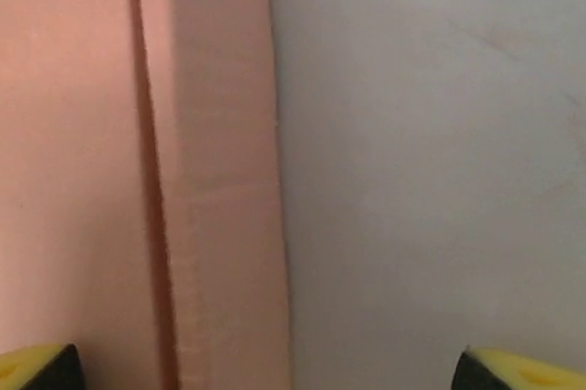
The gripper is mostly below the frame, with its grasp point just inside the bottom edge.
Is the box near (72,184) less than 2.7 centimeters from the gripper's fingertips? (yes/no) No
